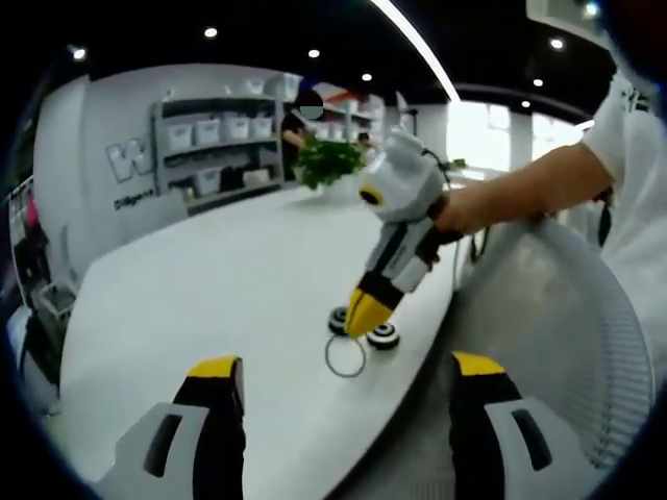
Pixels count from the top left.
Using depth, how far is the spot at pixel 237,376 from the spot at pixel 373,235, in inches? 21.3
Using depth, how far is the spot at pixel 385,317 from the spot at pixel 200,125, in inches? 91.1
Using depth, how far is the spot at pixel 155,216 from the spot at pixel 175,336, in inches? 43.6
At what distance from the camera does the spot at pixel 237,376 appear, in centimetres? 8.4
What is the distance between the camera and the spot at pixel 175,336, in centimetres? 25.8
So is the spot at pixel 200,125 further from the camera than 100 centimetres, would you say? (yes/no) Yes
